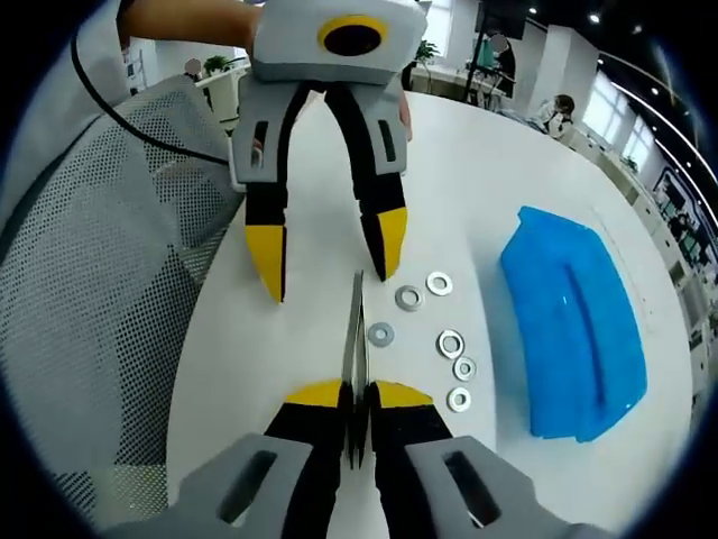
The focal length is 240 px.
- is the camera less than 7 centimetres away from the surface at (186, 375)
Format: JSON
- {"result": false}
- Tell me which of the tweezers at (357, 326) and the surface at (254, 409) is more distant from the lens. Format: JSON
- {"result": "tweezers at (357, 326)"}
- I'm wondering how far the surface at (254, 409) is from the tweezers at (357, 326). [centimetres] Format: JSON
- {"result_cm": 8.1}
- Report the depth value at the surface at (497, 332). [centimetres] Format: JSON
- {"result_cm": 14.5}
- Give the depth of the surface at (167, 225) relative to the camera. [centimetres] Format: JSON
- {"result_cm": 15.9}
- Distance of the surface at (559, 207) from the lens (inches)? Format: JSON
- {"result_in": 10.1}
